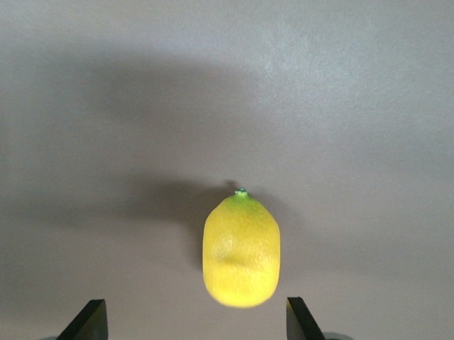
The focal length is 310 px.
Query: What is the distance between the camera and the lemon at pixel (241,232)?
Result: 7.8 inches
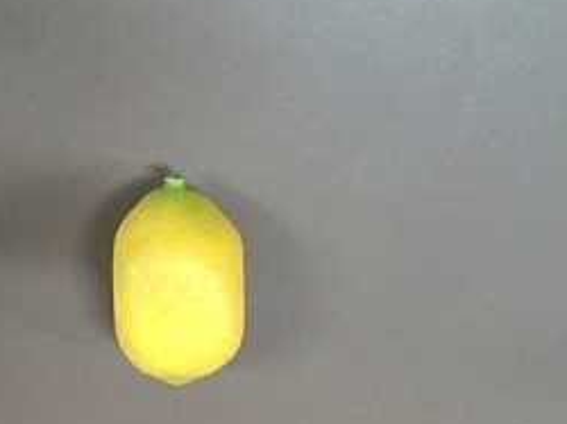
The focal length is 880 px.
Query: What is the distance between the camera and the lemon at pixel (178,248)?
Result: 14.0 inches
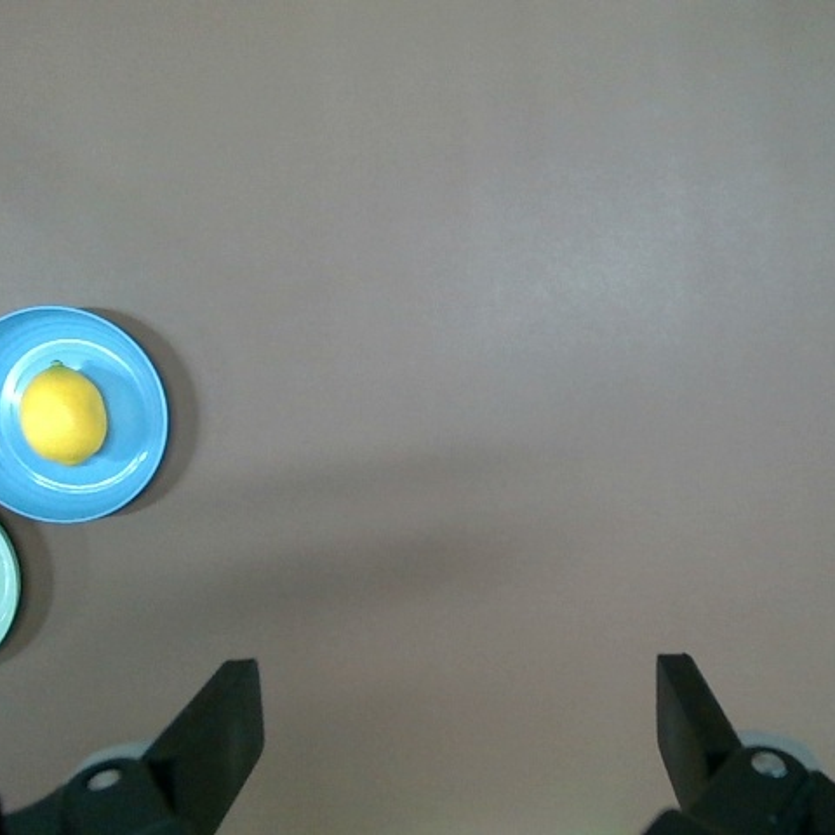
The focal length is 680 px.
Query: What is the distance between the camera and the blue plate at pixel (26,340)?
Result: 23.8 inches
